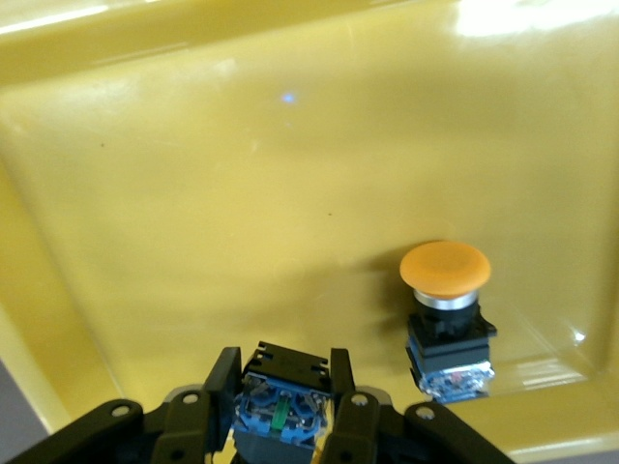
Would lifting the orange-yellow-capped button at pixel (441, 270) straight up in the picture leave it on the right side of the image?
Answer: yes
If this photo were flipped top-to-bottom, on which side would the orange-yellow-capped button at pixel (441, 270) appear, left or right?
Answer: right
